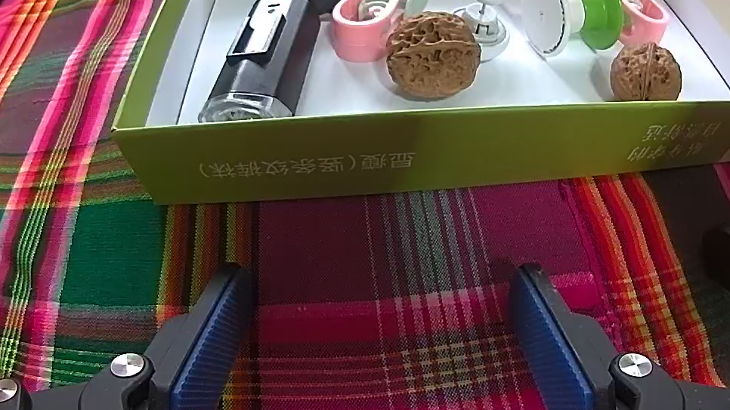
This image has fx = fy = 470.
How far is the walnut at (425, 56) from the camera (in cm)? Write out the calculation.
Real span ≈ 3.0 cm
Endpoints: (387, 69), (476, 41)
Apparent span = sqrt((476 - 387)^2 + (69 - 41)^2) = 93 px
Depth = focal length * real span / apparent span = 470 * 3.0 / 93 = 15.2 cm
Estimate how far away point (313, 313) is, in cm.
11.8
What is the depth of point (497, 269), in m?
0.126
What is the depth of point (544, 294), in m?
0.098
